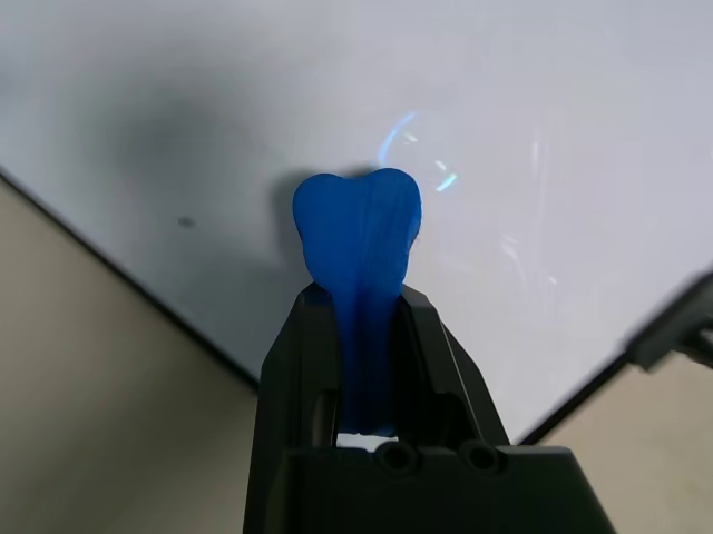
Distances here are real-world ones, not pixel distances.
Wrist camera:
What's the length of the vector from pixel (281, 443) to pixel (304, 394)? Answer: 1.0 cm.
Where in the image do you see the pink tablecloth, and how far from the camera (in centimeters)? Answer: I can't find the pink tablecloth in this picture.
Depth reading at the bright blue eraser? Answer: 12.2 cm.
